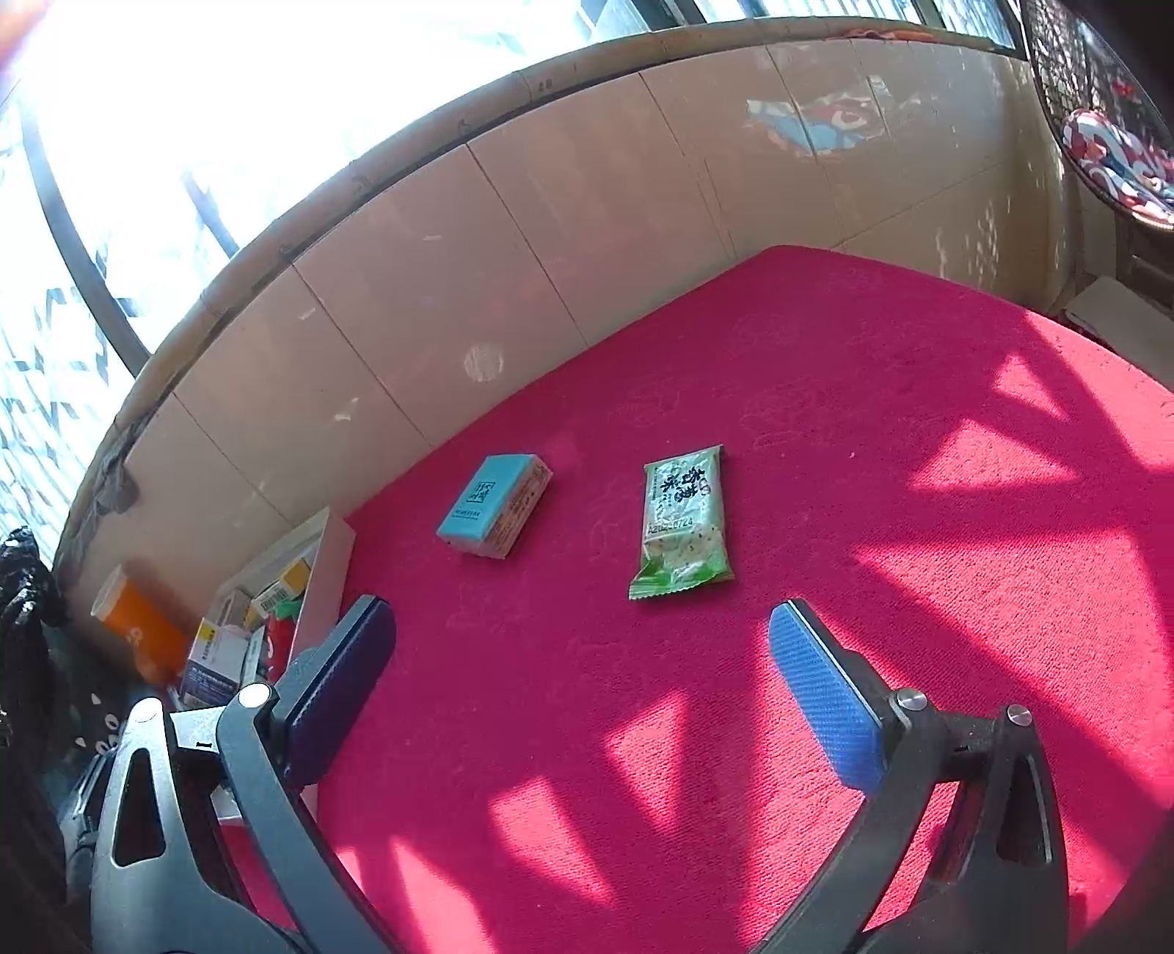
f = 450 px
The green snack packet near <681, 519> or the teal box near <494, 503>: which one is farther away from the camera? Of the green snack packet near <681, 519> and the teal box near <494, 503>, the camera is farther from the teal box.
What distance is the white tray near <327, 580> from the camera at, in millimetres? From the viewpoint of this photo, the white tray near <327, 580> is 341 millimetres away.
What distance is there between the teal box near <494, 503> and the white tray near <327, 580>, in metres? From the teal box near <494, 503> to the white tray near <327, 580> it is 0.187 metres.
